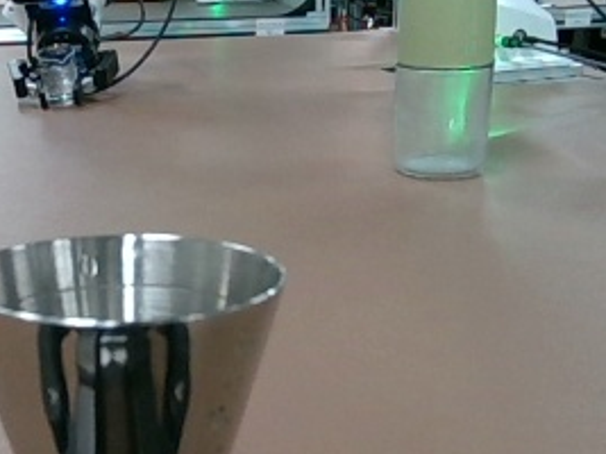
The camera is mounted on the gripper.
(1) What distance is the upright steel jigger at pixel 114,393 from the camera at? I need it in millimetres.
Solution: Roughly 107 millimetres.
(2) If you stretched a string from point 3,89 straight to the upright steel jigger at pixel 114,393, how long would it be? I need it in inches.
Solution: Estimated: 44.6 inches.
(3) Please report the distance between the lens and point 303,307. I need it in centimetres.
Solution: Point 303,307 sits about 44.2 centimetres away.
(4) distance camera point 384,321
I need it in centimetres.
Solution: Looks like 42.8 centimetres.
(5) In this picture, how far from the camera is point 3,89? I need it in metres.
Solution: 1.154 metres from the camera.
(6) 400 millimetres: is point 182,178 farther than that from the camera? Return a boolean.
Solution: true
